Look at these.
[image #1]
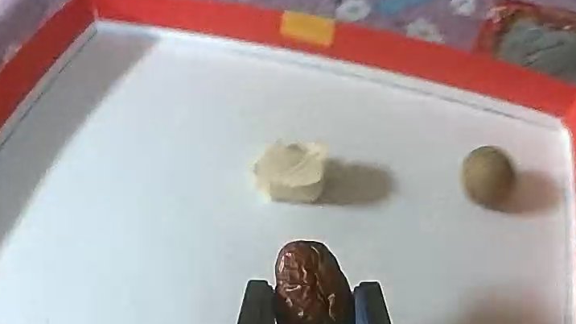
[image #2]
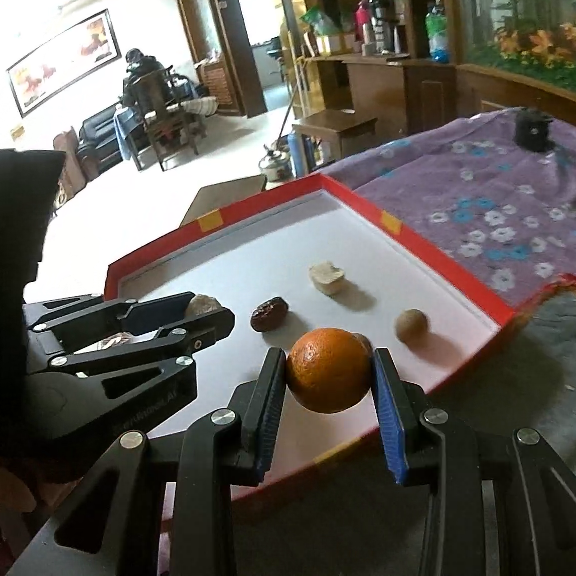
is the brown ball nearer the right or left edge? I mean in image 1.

right

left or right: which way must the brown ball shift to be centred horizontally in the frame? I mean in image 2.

left

